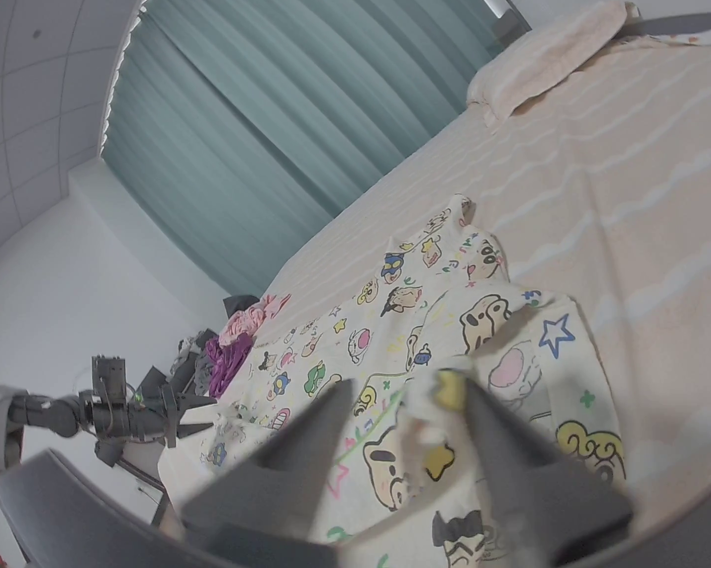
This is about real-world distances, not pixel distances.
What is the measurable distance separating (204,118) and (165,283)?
1.69 metres

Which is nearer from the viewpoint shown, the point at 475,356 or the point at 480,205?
the point at 475,356

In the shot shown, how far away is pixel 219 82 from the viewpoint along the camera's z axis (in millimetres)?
1350

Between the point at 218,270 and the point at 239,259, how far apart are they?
383 mm

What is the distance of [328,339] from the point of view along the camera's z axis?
1.211 ft

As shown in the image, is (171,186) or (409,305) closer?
(409,305)

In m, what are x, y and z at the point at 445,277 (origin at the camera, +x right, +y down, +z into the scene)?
(0.090, -0.006, 0.247)

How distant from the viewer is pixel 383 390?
0.21m

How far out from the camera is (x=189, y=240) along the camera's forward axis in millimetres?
2399

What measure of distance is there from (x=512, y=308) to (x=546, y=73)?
21.90 inches

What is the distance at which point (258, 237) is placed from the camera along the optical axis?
213.0cm

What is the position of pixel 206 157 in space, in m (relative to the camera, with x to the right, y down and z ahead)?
(-1.204, -0.935, 1.748)

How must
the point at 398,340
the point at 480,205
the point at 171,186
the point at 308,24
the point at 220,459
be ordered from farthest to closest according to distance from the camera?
the point at 171,186 > the point at 308,24 > the point at 220,459 > the point at 480,205 > the point at 398,340

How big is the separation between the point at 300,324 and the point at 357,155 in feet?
4.20

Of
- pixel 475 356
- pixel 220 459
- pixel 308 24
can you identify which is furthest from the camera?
pixel 308 24

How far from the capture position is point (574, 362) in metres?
0.10

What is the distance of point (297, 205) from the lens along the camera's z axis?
5.958ft

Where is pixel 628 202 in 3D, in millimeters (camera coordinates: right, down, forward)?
(200, -54, 118)

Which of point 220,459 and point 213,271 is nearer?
point 220,459

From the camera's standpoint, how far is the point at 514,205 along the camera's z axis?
232 millimetres

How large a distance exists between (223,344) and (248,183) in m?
1.36

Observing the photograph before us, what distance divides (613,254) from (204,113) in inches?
89.19

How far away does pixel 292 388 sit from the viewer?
362 mm
